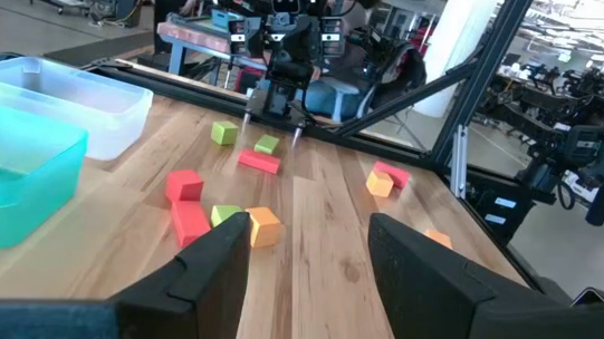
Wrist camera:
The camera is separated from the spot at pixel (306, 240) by 41cm.
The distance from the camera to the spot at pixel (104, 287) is 27cm.
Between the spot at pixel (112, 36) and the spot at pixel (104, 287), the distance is 443cm.
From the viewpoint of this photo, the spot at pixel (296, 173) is 57cm away.
